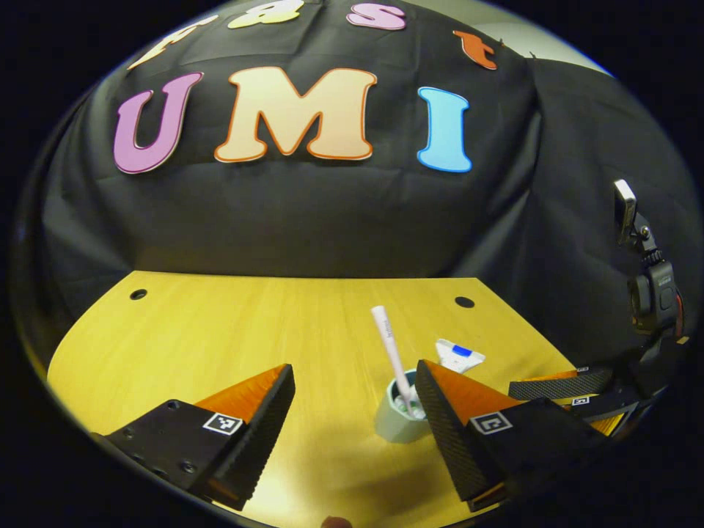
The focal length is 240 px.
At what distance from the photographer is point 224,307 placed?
1.552ft

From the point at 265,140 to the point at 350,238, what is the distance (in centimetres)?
36.1

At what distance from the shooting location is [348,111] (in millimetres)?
450

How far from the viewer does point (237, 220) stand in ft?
1.736

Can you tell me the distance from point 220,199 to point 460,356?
1.939 ft

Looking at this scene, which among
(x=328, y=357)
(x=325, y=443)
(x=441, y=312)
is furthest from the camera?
(x=441, y=312)

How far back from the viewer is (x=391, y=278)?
2.337 ft

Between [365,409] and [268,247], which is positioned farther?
[268,247]

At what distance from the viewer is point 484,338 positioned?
42.0cm

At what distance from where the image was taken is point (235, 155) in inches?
17.51

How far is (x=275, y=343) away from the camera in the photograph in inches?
15.49

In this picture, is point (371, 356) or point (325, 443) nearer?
point (325, 443)

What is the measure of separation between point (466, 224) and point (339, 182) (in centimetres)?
41.7

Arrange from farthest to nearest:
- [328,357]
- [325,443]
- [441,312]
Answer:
[441,312], [328,357], [325,443]

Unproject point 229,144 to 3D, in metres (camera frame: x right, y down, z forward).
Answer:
(-0.285, -0.318, 0.425)

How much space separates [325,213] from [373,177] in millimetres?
158

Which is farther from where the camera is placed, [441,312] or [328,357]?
[441,312]

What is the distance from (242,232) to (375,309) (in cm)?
46.3

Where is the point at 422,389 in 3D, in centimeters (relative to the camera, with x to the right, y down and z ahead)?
(4.3, 8.8, 12.2)

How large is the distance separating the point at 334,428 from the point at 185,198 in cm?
63.0

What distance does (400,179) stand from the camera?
561mm

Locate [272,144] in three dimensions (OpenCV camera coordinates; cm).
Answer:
(-18.4, -31.2, 45.5)

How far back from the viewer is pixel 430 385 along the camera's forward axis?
0.352 feet
